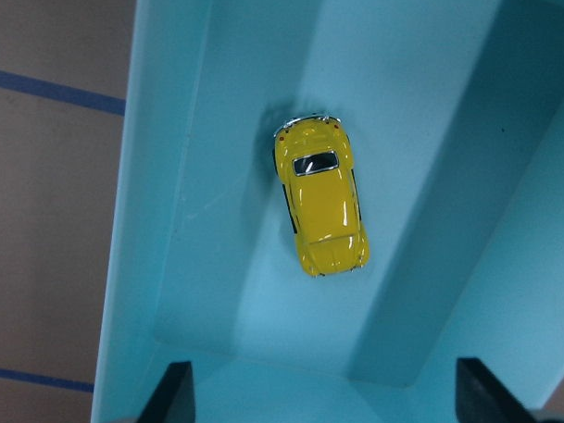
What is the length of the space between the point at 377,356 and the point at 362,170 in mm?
157

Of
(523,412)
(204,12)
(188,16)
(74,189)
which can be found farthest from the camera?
(74,189)

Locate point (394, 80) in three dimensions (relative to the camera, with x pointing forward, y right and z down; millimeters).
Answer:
(256, 67, -79)

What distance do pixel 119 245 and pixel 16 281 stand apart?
0.178 meters

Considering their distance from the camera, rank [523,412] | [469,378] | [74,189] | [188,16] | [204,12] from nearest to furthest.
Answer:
[523,412], [469,378], [188,16], [204,12], [74,189]

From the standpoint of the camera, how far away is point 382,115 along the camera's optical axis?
0.265 m

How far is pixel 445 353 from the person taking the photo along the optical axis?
1.066 feet

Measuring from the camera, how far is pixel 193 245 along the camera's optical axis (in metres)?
0.299

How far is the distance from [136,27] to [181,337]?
9.52 inches

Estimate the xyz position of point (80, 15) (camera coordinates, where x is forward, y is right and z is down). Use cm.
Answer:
(24.4, -11.4, -11.1)

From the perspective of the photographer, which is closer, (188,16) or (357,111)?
(188,16)

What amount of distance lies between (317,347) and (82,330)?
182 millimetres

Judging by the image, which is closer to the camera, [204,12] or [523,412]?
[523,412]

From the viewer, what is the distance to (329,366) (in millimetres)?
346

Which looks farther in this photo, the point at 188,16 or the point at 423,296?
the point at 423,296

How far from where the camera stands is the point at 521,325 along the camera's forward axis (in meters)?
0.261

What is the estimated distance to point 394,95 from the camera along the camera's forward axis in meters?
0.260

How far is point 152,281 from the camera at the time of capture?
28.2cm

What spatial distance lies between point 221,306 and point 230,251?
0.157 ft

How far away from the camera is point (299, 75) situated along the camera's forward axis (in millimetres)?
255

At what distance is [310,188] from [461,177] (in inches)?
4.21

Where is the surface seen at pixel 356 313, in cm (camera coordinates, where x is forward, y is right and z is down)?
(32.4, 5.6, 7.7)

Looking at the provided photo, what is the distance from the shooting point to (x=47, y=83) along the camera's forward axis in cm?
25.9
